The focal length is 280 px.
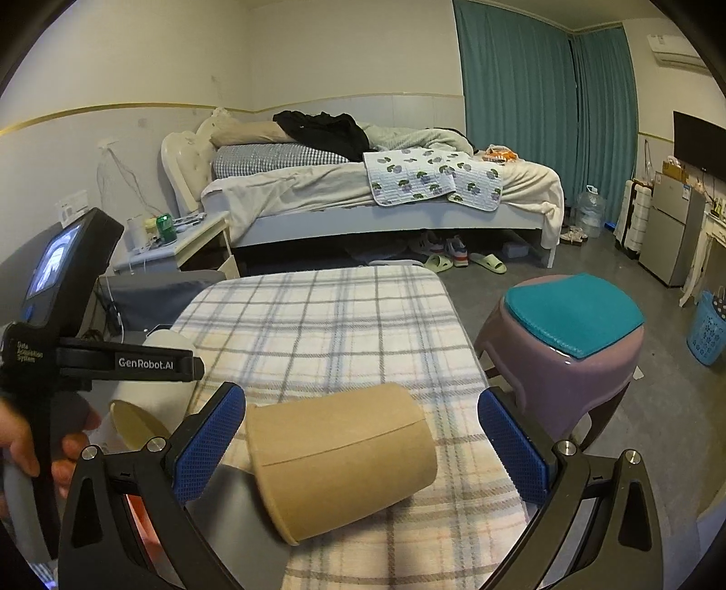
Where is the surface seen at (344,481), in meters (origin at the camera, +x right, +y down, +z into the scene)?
(-0.008, 0.079, 0.108)

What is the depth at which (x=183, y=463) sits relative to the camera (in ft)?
0.187

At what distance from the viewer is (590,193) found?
1735mm

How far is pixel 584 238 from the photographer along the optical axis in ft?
5.753

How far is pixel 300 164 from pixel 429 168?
0.647 meters

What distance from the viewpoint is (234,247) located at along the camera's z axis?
1.338 m

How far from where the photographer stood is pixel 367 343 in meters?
0.290

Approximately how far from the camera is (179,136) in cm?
106.8

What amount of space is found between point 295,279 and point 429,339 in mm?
237

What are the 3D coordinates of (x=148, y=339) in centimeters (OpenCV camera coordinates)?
(-20.8, 3.3, 21.1)

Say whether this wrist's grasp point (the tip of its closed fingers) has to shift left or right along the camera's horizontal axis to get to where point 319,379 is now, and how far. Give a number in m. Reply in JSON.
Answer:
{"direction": "left", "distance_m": 0.041}

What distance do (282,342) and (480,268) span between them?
140.6cm

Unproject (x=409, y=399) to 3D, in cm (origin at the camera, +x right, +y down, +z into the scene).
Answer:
(2.5, 5.0, 14.3)

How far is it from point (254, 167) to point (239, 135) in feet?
1.100

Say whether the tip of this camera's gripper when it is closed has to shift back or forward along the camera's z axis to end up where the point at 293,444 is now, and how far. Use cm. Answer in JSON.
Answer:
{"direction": "back", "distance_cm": 1.8}

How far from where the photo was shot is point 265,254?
169.4 cm

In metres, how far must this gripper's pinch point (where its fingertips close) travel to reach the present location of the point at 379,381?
0.121

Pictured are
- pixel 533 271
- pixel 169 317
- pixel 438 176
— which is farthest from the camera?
pixel 533 271

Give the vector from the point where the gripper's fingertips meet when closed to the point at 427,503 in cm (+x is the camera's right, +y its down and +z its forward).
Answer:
(4.2, 9.4, 1.8)

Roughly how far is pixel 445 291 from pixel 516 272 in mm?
1291

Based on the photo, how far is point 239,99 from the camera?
1828 mm

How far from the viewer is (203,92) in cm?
127.9

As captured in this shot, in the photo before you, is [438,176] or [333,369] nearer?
[333,369]

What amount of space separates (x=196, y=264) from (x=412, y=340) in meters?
1.184

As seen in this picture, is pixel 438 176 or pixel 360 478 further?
pixel 438 176

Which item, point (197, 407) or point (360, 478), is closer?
point (360, 478)

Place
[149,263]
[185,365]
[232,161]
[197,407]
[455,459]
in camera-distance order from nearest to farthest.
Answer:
[185,365], [455,459], [197,407], [149,263], [232,161]
